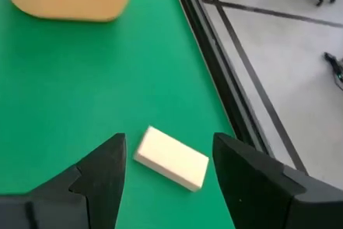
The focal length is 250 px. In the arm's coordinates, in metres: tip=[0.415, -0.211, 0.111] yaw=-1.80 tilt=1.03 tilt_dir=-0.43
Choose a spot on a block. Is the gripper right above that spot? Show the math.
Block: pixel (171, 158)
Where the gripper would land: (113, 204)
Offset right in the image ≈ 0.043 m
Offset up in the image ≈ 0.038 m
Image right, in the arm's axes = (cos(yaw), sin(yaw)) = (cos(-1.80), sin(-1.80)) = (-0.227, -0.974)
Image up, in the arm's axes = (-sin(yaw), cos(yaw)) = (0.974, -0.227)
Move = offset right * image right + offset up * image up = 0.043 * (-0.227, -0.974) + 0.038 * (0.974, -0.227) = (0.027, -0.051) m
Goal = tip + move = (0.415, -0.211) + (0.027, -0.051) = (0.442, -0.262) m
Length of the move = sqrt(0.027^2 + (-0.051)^2) = 0.058 m
Lined up (within 0.02 m)? 0.058 >= 0.02, so no
